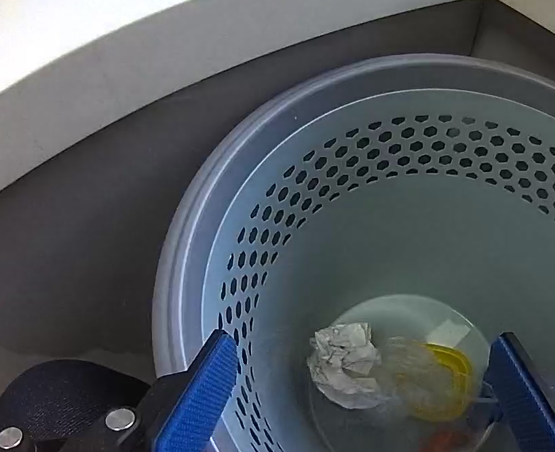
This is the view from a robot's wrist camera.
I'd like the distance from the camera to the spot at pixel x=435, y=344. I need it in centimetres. Approximately 33.2cm.
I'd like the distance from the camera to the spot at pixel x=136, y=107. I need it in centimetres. Approximately 15.3cm.
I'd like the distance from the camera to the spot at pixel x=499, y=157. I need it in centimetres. Approximately 23.7cm.
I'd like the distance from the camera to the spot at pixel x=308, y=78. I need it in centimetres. Approximately 19.9cm.
